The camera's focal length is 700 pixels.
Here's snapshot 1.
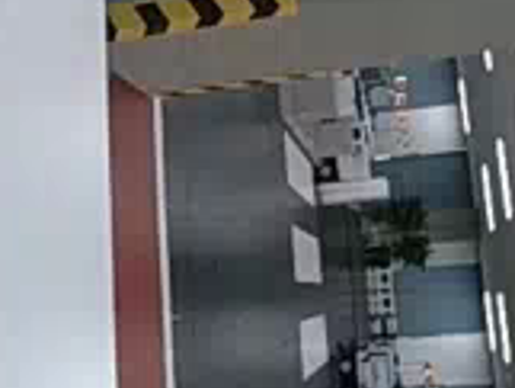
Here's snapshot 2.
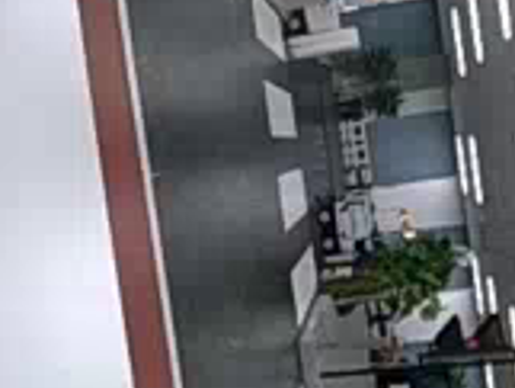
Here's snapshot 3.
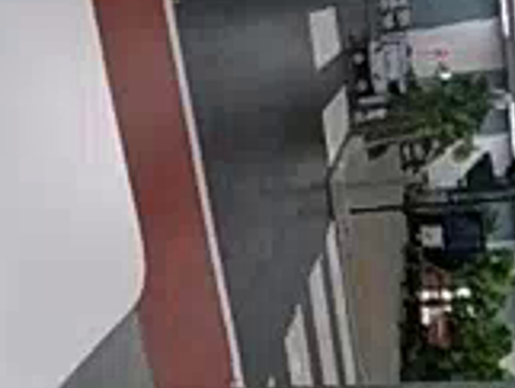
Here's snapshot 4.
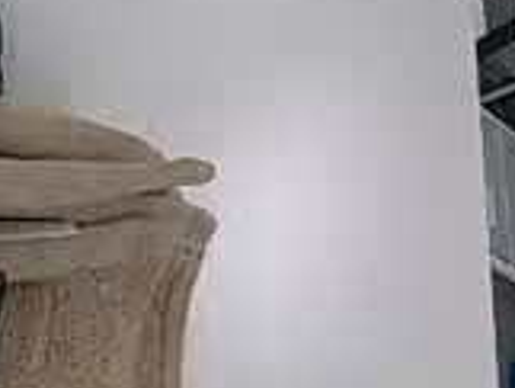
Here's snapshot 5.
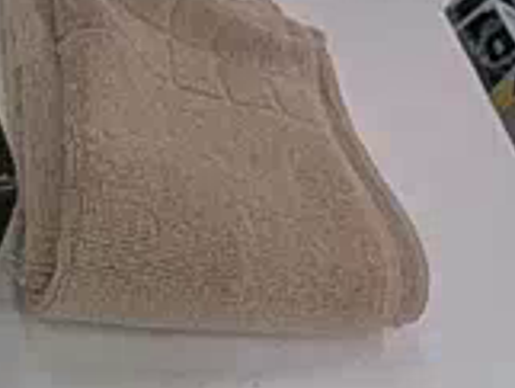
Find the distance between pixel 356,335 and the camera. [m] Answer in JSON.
{"answer_m": 0.33}
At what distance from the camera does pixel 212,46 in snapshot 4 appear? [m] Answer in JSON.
{"answer_m": 0.39}
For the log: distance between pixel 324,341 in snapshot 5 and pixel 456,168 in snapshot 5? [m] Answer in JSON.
{"answer_m": 0.23}
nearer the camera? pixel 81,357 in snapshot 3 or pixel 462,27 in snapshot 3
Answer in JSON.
{"answer": "pixel 81,357 in snapshot 3"}
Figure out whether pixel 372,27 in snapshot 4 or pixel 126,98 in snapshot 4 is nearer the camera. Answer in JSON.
{"answer": "pixel 126,98 in snapshot 4"}
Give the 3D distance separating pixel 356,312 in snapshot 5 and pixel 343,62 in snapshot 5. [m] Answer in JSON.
{"answer_m": 0.25}
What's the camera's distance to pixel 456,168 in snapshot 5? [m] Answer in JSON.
{"answer_m": 0.50}
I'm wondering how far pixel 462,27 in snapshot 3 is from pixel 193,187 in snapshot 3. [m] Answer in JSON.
{"answer_m": 13.41}
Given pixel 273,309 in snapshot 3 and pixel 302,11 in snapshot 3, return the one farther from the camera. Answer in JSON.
{"answer": "pixel 302,11 in snapshot 3"}
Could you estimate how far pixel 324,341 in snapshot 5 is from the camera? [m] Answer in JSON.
{"answer_m": 0.32}
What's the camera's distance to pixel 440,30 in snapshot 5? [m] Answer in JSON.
{"answer_m": 0.65}
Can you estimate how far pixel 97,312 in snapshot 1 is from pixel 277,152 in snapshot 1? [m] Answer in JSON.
{"answer_m": 5.98}
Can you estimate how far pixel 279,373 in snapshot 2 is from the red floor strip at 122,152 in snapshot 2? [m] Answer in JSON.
{"answer_m": 3.18}
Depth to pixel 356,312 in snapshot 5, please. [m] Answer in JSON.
{"answer_m": 0.31}
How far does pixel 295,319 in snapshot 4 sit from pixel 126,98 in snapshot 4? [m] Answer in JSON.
{"answer_m": 0.14}
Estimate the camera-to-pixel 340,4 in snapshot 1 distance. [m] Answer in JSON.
{"answer_m": 2.29}
